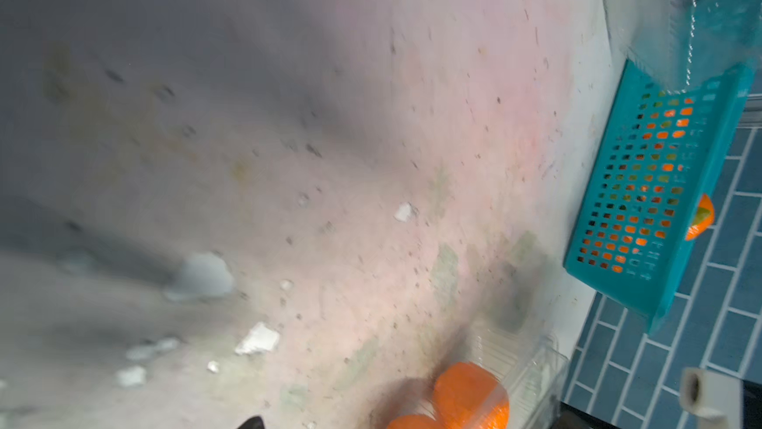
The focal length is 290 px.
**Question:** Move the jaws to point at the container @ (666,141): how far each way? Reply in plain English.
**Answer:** It needs 268 millimetres to the right and 44 millimetres up.

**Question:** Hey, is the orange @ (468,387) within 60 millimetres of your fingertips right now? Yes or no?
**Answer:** No

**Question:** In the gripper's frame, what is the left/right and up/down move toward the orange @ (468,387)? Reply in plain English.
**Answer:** In the end effector's frame, pointing the fingers straight at the orange @ (468,387) calls for a shift of 42 millimetres to the right and 97 millimetres down.

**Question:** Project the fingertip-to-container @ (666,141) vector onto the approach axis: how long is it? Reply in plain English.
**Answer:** About 260 millimetres, forward only.

